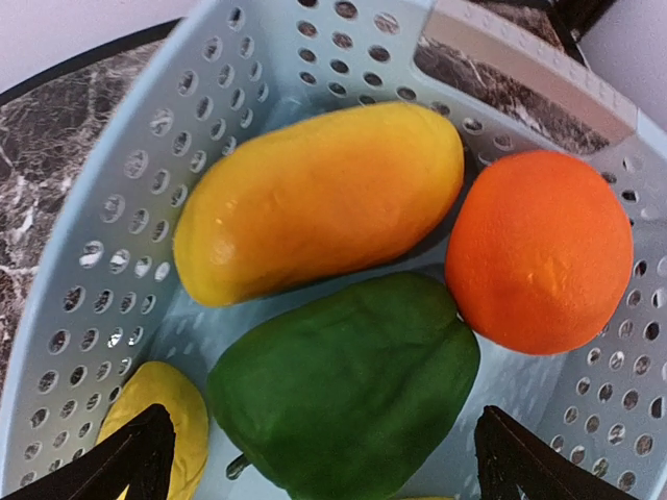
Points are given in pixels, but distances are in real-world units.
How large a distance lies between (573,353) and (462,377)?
3.30 inches

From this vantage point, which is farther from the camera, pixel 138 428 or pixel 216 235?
pixel 216 235

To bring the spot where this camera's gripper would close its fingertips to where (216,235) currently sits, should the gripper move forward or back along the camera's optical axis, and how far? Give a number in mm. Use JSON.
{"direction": "forward", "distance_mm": 20}

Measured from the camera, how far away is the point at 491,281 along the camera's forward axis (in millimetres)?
102

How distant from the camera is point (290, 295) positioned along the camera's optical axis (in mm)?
154

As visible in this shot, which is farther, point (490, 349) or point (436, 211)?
point (490, 349)

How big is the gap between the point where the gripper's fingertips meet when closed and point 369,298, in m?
0.042

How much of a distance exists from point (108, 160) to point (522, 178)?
0.122 m

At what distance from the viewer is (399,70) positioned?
0.120 meters

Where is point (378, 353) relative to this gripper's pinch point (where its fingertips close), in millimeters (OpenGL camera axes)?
(15, 23, -3)

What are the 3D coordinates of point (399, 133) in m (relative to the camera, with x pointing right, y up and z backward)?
(0.026, 0.040, -0.116)

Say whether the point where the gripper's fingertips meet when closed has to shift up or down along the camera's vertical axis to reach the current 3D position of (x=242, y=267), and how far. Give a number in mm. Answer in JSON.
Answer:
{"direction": "up", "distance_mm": 47}

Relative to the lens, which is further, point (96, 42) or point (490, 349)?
point (96, 42)

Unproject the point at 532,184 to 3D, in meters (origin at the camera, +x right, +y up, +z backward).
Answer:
(0.065, 0.021, -0.098)

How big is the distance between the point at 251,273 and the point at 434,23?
0.333 feet

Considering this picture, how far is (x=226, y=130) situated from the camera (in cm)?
13.4

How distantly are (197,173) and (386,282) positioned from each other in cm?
8.1

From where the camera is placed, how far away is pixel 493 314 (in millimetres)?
105

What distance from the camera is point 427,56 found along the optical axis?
0.118 meters

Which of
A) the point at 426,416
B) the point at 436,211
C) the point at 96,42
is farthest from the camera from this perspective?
the point at 96,42

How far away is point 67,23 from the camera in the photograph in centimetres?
16.3

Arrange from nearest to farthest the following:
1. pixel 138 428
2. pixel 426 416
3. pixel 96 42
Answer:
1. pixel 138 428
2. pixel 426 416
3. pixel 96 42

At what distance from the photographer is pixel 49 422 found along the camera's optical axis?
86 millimetres

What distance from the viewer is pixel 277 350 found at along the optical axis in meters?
0.094

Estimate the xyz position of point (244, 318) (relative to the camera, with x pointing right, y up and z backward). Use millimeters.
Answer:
(-35, -30, -153)

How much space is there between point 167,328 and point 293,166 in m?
0.097

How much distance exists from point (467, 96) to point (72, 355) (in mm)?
168
